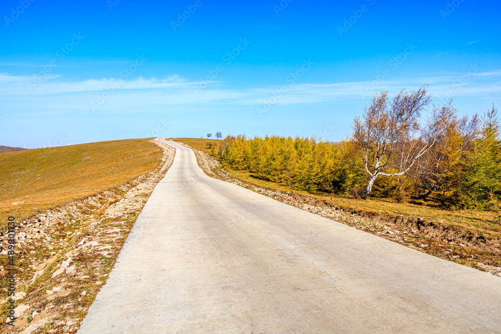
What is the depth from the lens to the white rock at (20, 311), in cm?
435.5
